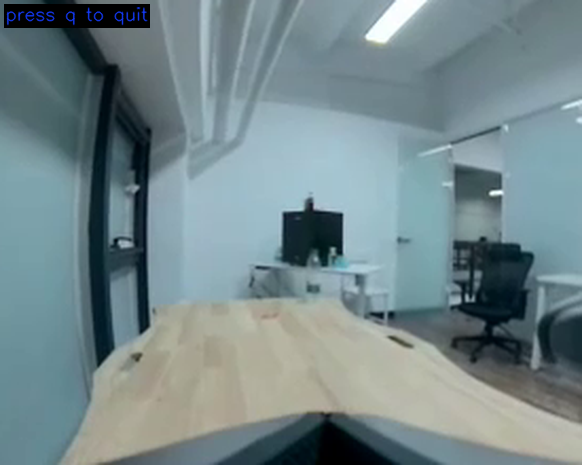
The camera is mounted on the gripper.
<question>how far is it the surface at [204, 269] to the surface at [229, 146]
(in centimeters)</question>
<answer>Roughly 135cm.</answer>
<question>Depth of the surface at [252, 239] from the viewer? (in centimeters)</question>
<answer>Depth: 347cm.</answer>
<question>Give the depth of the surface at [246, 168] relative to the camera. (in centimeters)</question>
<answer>Maybe 349cm.</answer>
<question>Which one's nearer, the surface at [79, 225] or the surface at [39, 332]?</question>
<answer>The surface at [39, 332].</answer>
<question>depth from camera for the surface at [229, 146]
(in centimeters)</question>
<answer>The depth is 346cm.</answer>
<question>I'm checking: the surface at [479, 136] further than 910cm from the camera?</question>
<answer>No.</answer>
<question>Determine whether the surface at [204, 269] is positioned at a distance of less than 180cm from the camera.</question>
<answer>No.</answer>
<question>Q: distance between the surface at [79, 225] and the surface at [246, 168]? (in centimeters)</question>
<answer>238cm</answer>
